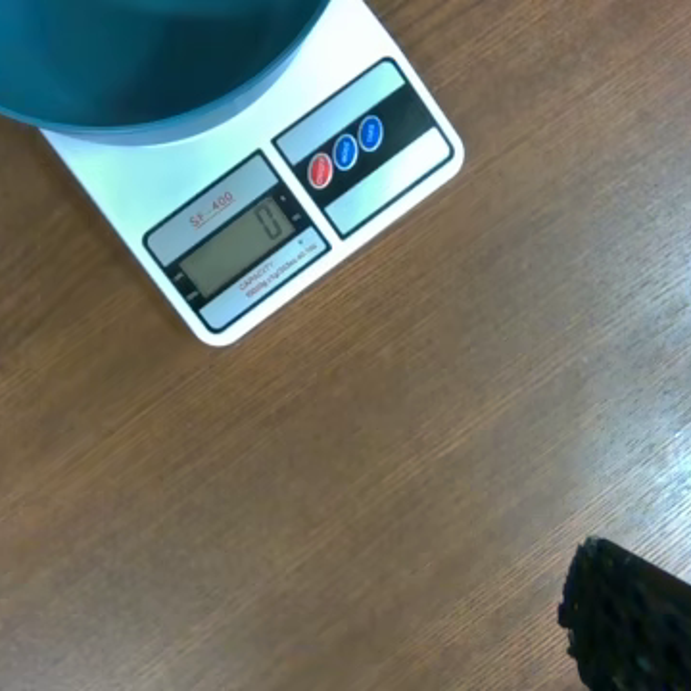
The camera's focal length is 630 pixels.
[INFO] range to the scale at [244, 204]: 28.3 cm.
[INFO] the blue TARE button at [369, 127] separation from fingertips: 23.6 cm.
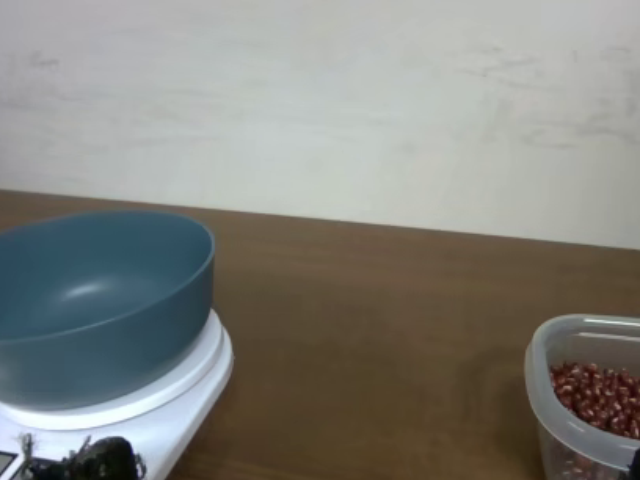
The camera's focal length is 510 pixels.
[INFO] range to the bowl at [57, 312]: 36.5 cm.
